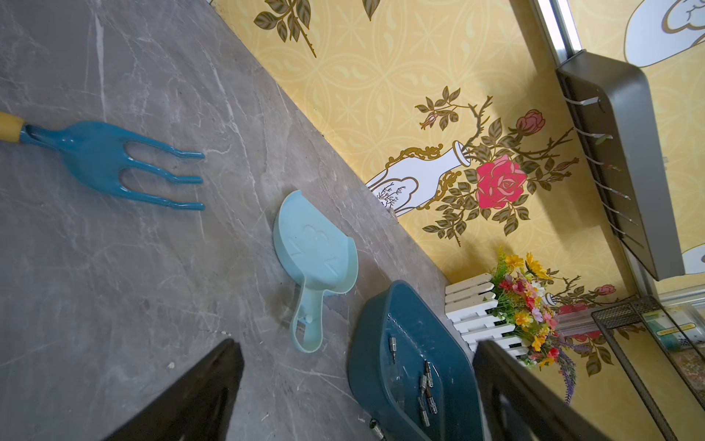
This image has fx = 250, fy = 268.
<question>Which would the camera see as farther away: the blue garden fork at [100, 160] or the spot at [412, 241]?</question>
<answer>the spot at [412, 241]</answer>
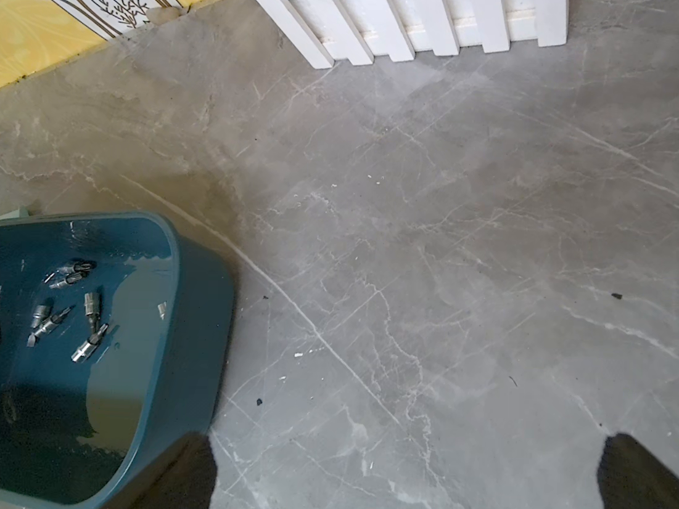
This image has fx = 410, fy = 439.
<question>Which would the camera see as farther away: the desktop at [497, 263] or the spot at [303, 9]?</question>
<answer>the spot at [303, 9]</answer>
